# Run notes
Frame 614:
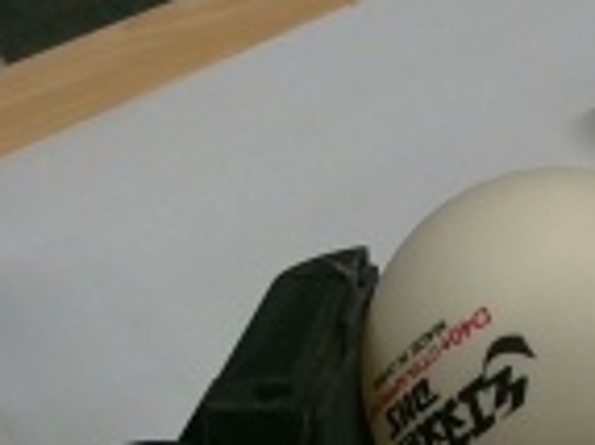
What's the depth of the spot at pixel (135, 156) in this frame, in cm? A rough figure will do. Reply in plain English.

The camera is separated from the spot at pixel (135, 156) by 38 centimeters.

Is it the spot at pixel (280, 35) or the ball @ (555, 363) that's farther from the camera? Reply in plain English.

Of the spot at pixel (280, 35) and the ball @ (555, 363), the one with the larger depth is the spot at pixel (280, 35).

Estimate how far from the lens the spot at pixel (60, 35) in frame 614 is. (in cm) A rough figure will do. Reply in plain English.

The spot at pixel (60, 35) in frame 614 lies at roughly 173 centimeters from the camera.

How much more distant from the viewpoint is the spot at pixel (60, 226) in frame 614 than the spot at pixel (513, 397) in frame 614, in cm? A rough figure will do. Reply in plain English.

The depth gap between the spot at pixel (513, 397) in frame 614 and the farther spot at pixel (60, 226) in frame 614 is 29 centimeters.

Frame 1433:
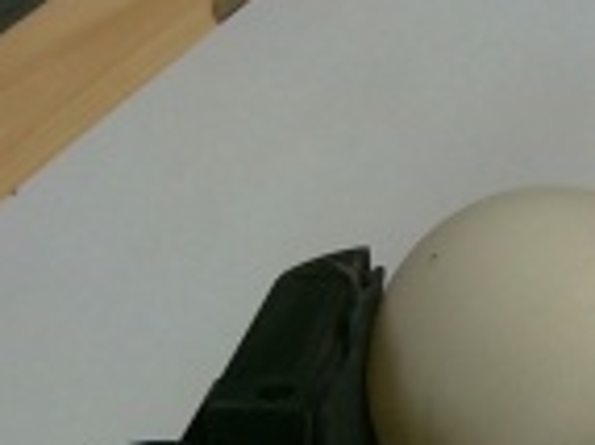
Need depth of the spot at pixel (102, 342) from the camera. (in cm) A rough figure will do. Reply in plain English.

The estimated depth of the spot at pixel (102, 342) from the camera is 32 centimeters.

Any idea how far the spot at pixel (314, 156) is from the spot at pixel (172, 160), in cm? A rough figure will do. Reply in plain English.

The spot at pixel (314, 156) and the spot at pixel (172, 160) sit about 5 centimeters from each other.

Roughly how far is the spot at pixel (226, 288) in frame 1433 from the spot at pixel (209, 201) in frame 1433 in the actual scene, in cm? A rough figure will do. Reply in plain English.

distance from the spot at pixel (226, 288) in frame 1433 to the spot at pixel (209, 201) in frame 1433 is roughly 4 centimeters

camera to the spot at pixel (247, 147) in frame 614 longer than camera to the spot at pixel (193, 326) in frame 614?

yes

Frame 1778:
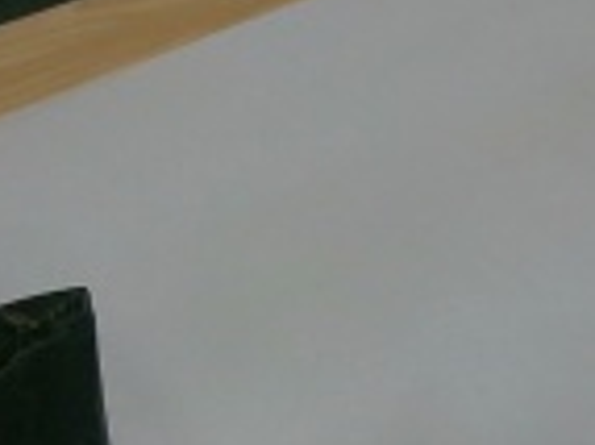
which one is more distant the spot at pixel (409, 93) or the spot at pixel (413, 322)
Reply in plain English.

Looking at the spot at pixel (409, 93) and the spot at pixel (413, 322), the one further back is the spot at pixel (409, 93).

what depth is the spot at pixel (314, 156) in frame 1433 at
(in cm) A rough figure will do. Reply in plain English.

The distance between the camera and the spot at pixel (314, 156) in frame 1433 comes out to 36 centimeters.

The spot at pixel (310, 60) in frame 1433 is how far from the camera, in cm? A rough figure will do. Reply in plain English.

Judging by eye, the spot at pixel (310, 60) in frame 1433 is 39 centimeters from the camera.

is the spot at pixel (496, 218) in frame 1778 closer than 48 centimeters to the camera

yes

